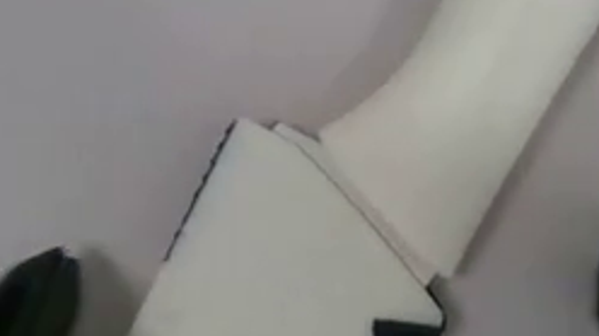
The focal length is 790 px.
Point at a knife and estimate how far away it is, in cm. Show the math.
Position in the image: (283, 334)
Edge pixels: (201, 186), (442, 320)
Size in pixels = sqrt((442 - 201)^2 + (320 - 186)^2) = 276 px
Real size: about 4.1 cm
Distance = focal length * real size / size in pixels = 790 * 4.1 / 276 = 11.7 cm
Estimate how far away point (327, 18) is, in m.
0.124
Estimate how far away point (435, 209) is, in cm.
11.7
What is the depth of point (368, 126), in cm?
11.7
